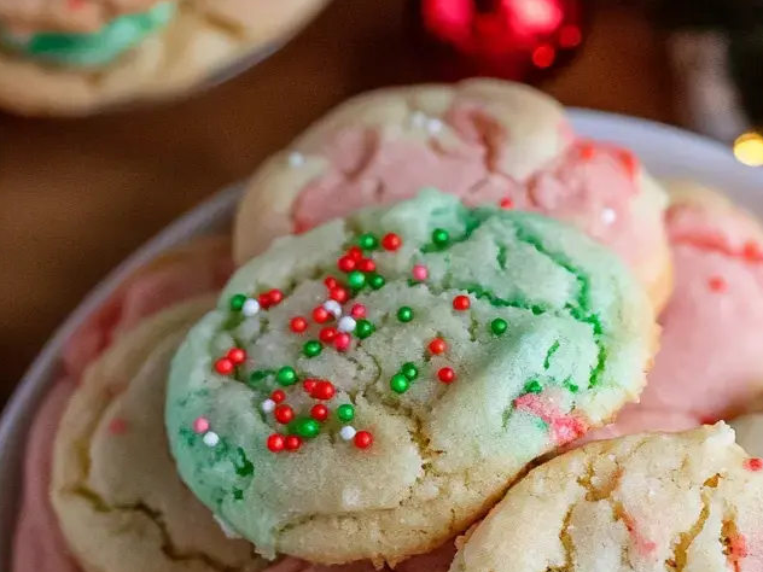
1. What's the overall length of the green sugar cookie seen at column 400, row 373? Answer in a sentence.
Judging from the image, the green sugar cookie seen at column 400, row 373 is about 0.08 meters long.
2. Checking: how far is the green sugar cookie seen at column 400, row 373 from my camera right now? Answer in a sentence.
Looking through the camera, the green sugar cookie seen at column 400, row 373 is about 0.30 meters away.
